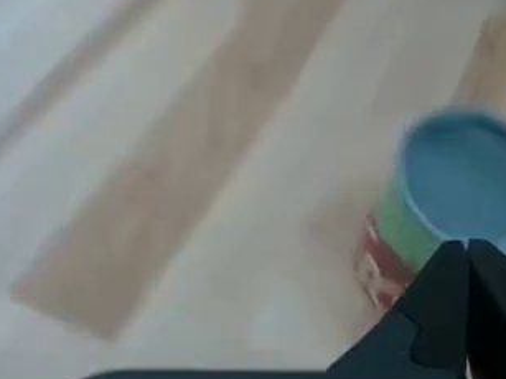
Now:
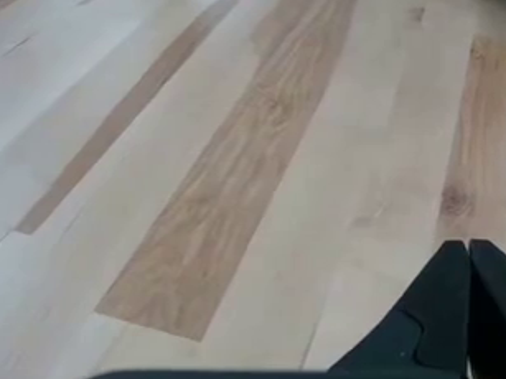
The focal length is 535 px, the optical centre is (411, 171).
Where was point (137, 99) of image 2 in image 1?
[98, 43]
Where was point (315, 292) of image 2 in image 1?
[248, 300]
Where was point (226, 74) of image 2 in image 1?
[202, 24]
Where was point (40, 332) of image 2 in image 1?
out of view
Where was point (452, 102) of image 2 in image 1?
[446, 91]
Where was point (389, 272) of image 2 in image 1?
[332, 287]
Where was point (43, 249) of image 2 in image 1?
out of view
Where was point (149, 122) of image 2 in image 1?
[105, 73]
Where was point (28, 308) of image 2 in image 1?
out of view
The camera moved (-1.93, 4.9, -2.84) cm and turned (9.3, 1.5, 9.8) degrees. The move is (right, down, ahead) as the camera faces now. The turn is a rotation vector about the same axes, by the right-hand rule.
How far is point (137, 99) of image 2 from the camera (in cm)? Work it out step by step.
Same point in image 1: (98, 43)
Lens distortion: small
Without the rotation = (98, 43) rotated by (-9.3, -1.5, -9.8) degrees = (75, 186)
Shift in y = 186 - 99 = 87 px
Pixels from centre = 186 - 171 = 15 px
Depth = (focal length * move down - pixels from centre * move ahead) / shift = (535 * 4.9 - 15 * (-2.84)) / 87 = (2621.5 - (-42.6)) / 87 = 2664.1 / 87 = 30.6 cm
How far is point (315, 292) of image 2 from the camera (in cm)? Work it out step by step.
Same point in image 1: (248, 300)
Lens distortion: small
Without the rotation = (248, 300) rotated by (-9.3, -1.5, -9.8) degrees = (256, 427)
Shift in y = 427 - 292 = 135 px
Pixels from centre = 427 - 171 = 256 px
Depth = (focal length * move down - pixels from centre * move ahead) / shift = (535 * 4.9 - 256 * (-2.84)) / 135 = (2621.5 - (-727.04)) / 135 = 3348.54 / 135 = 24.8 cm
